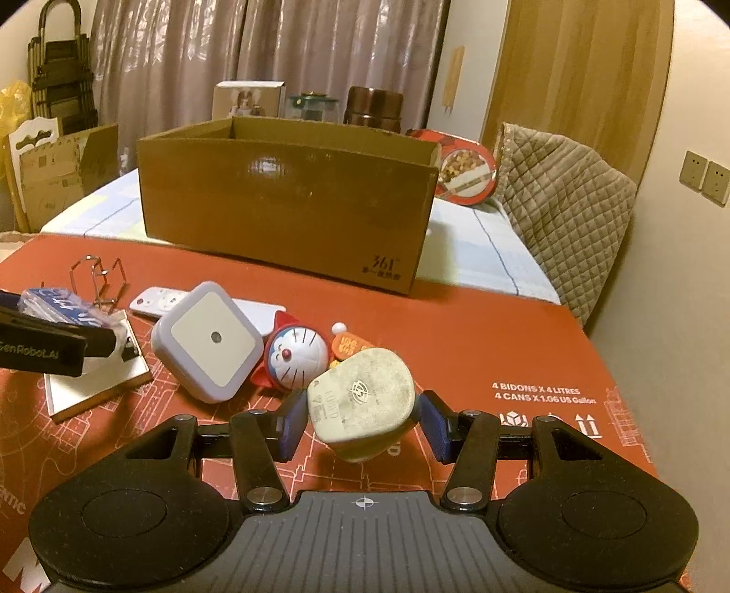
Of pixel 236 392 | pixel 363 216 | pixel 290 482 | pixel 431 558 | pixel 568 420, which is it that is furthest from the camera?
pixel 363 216

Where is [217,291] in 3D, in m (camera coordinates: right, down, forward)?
(-0.099, -0.016, 0.212)

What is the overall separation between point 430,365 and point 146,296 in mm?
255

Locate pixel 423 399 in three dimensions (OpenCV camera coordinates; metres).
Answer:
(0.021, 0.031, 0.122)

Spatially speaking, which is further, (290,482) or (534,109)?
(534,109)

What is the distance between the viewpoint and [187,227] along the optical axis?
13.29 inches

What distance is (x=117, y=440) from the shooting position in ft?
0.53

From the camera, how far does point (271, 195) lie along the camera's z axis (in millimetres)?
297

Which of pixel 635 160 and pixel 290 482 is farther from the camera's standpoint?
pixel 635 160

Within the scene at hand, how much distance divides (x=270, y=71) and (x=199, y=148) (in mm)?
1307

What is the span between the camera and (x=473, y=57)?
698 millimetres

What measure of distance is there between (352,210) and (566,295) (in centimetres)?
72.6

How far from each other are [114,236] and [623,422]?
611 millimetres

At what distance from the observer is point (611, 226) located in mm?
672

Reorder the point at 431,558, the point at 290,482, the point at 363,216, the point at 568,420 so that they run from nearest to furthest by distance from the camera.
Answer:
1. the point at 431,558
2. the point at 290,482
3. the point at 568,420
4. the point at 363,216

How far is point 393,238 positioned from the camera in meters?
0.30

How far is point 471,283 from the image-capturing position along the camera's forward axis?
1.232 ft

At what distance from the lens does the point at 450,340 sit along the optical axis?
0.29m

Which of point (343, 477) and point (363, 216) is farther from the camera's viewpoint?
point (363, 216)

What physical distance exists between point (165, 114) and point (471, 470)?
1899 millimetres

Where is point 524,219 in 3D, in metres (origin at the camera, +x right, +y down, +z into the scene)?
(0.354, -0.214, 0.679)

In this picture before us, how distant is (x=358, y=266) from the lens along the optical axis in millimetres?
327

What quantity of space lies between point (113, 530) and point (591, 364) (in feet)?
1.22
